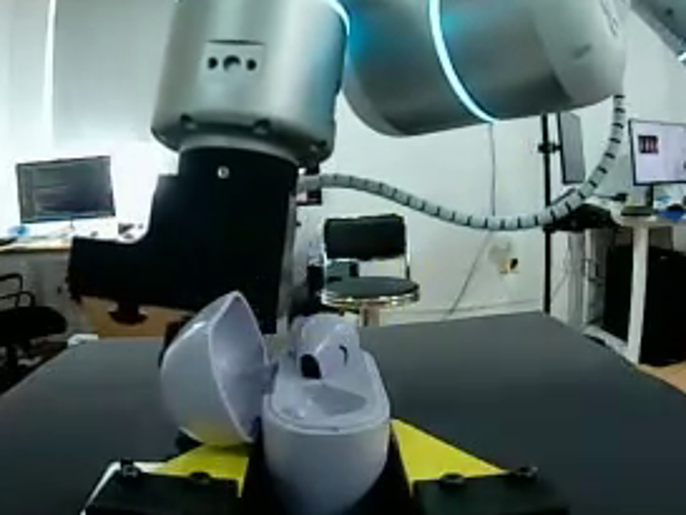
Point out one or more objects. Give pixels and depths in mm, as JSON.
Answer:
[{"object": "open lavender earbud case", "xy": [297, 390], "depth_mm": 104}]

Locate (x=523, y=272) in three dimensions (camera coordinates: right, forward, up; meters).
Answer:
(1.056, 2.973, -0.096)

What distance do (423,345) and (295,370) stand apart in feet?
1.776

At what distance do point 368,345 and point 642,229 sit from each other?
6.726 feet

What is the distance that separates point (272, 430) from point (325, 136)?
17.5cm

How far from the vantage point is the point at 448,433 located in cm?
40.5

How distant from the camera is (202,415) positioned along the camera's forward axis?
4.13 inches

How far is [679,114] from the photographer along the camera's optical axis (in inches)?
113.74

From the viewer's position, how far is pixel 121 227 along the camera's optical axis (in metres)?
2.504

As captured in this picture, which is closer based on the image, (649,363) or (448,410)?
(448,410)

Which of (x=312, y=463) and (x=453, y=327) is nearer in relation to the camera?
(x=312, y=463)

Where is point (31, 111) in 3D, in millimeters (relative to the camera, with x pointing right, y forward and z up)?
(-1865, 2692, 854)

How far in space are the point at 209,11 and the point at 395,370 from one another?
1.392ft

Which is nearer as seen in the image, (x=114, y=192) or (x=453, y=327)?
(x=453, y=327)

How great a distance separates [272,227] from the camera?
0.771 ft

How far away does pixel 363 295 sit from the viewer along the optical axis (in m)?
1.799

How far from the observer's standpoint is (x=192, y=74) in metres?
0.227

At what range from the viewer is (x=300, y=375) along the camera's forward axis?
0.107 meters
